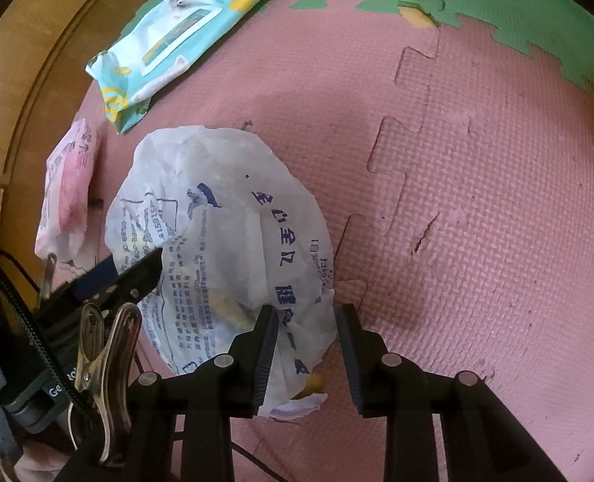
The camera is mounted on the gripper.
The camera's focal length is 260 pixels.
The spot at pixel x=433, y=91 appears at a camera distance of 4 inches.
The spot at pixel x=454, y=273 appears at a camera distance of 4 inches.
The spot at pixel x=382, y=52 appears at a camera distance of 5 inches.
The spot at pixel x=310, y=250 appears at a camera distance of 5 inches.
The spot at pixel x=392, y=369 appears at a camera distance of 3 inches.
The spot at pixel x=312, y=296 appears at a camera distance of 5 inches.
